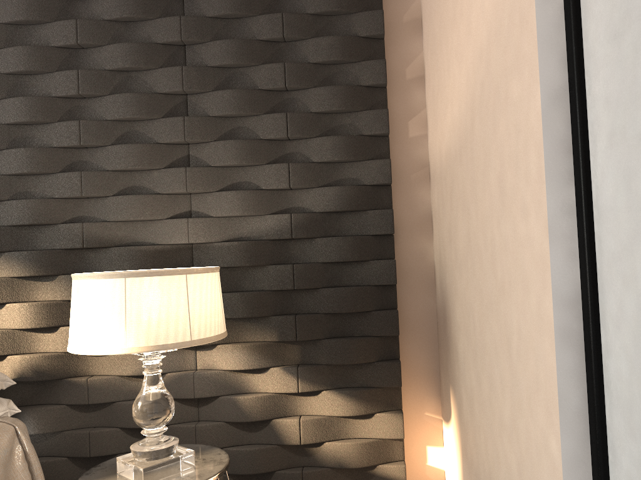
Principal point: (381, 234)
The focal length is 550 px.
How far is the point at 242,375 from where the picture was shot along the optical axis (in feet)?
7.07

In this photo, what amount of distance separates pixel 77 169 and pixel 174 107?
0.45 m

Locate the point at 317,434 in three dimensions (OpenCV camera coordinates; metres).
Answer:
(-0.25, 0.78, 2.13)

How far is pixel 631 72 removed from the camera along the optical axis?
0.62 metres

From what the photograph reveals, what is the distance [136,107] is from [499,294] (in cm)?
169

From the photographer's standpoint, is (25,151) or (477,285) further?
(25,151)

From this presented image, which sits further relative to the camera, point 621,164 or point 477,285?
point 477,285

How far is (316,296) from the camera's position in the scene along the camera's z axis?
7.10ft

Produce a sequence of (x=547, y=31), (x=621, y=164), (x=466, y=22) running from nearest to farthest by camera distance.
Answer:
(x=621, y=164), (x=547, y=31), (x=466, y=22)

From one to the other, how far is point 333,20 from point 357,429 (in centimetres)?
163

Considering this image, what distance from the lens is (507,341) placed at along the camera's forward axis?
1.05m

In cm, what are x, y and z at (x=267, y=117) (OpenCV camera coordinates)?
(-45, -46, 217)

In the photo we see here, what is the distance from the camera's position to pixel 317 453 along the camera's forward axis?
7.06ft

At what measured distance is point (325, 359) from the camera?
84.6 inches

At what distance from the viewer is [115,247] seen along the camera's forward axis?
2139 millimetres

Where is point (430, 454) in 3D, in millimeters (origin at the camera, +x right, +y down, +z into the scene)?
(201, 888, 2225)

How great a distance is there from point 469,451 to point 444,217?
0.74 meters

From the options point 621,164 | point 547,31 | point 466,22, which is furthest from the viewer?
point 466,22

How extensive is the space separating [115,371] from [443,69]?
1.66 metres

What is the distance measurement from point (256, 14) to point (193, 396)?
1.52m

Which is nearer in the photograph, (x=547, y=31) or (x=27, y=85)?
(x=547, y=31)

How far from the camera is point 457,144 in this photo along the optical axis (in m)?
1.53

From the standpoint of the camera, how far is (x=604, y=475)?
2.43 ft
